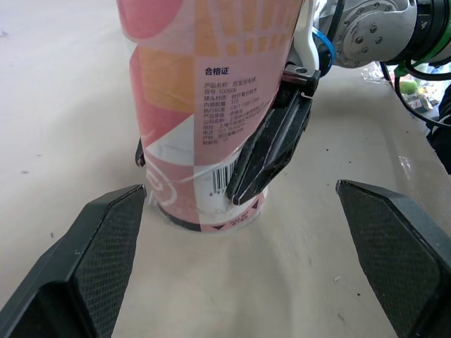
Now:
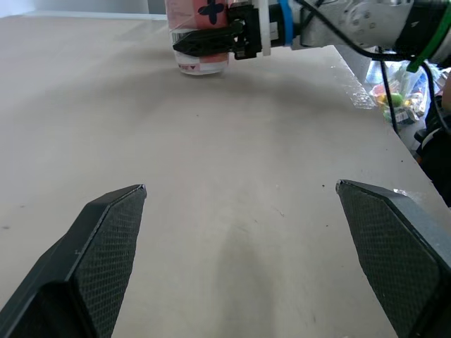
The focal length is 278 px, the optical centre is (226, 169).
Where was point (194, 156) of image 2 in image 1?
hidden
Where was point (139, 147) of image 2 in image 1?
hidden
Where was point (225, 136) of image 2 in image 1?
hidden
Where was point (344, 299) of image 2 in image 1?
hidden
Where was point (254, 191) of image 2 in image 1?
hidden
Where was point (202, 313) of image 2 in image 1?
[219, 260]
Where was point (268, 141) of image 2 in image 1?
hidden
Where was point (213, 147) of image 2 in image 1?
hidden
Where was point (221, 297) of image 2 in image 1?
[238, 247]
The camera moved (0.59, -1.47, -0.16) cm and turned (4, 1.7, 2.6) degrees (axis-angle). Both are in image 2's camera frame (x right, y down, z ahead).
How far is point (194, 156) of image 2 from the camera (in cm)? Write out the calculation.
Same point in image 1: hidden, so can't triangulate
Depth by eye ~ 22.4 cm
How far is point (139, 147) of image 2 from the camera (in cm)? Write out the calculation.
Same point in image 1: hidden, so can't triangulate
Depth by eye ~ 23.3 cm
